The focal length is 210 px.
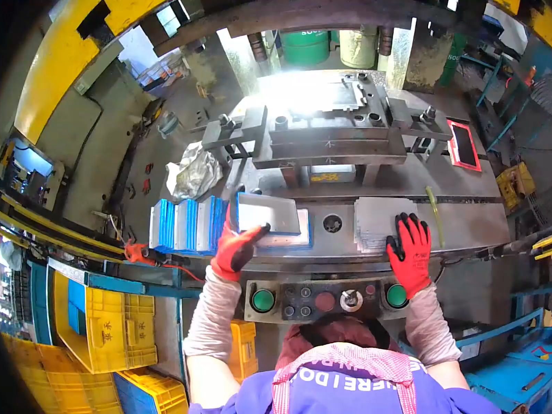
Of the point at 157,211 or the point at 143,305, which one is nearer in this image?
the point at 157,211

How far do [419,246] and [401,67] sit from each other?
2.182ft

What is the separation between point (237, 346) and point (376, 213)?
3.036ft

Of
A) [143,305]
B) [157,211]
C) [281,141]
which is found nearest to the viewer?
[281,141]

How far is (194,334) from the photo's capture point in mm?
329

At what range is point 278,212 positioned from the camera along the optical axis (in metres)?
0.43

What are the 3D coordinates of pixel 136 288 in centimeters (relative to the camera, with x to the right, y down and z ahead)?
(-43.9, 24.1, 51.5)

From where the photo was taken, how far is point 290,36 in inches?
69.69

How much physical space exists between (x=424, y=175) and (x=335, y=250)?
0.33 meters

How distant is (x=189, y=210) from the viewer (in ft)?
1.69

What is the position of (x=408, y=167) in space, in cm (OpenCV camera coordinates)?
(36.6, -11.6, 50.0)

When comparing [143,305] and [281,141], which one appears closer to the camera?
[281,141]

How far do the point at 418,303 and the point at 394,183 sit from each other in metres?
0.31

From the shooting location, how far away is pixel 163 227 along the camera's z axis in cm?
50.4

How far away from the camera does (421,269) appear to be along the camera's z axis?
1.104 ft

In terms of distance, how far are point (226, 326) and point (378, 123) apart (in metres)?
0.49

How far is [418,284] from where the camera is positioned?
13.08 inches

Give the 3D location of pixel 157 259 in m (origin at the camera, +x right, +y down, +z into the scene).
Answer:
(-0.403, 0.168, 0.619)

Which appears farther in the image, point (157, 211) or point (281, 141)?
point (157, 211)

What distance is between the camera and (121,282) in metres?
0.50

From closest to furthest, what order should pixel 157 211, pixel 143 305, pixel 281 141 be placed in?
pixel 281 141
pixel 157 211
pixel 143 305

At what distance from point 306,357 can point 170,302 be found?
69.3 centimetres

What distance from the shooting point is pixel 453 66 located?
1.62 metres
